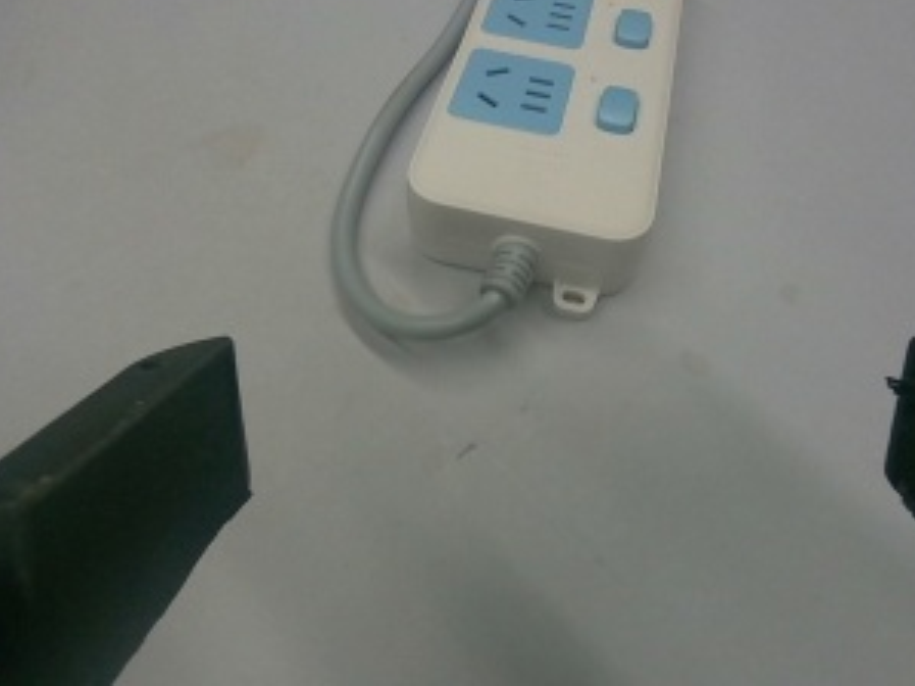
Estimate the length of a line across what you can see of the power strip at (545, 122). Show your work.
Real size ~ 6.9 cm
Edge pixels: (434, 108), (662, 138)
Size in the image = sqrt((662 - 434)**2 + (138 - 108)**2) = 230 px
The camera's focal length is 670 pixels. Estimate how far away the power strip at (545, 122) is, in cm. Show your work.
Distance = focal length * real size / size in the image = 670 * 6.9 / 230 = 20.1 cm
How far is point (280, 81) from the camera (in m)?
0.245
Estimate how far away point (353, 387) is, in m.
0.181
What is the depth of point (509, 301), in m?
0.179
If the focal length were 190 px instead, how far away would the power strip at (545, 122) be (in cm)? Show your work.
Distance = focal length * real size / size in the image = 190 * 6.9 / 230 = 5.7 cm
